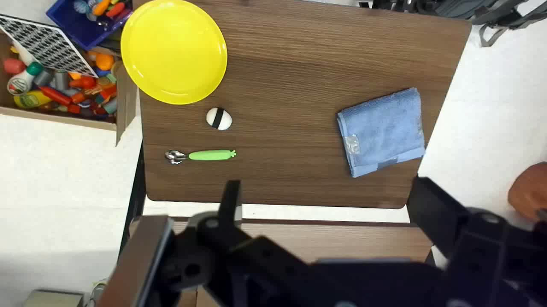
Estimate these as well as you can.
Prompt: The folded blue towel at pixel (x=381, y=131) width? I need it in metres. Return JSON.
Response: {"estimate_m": 0.171}

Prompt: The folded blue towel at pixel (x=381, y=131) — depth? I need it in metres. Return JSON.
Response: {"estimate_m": 0.655}

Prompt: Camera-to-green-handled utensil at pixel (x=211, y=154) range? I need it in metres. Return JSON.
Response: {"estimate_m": 0.661}

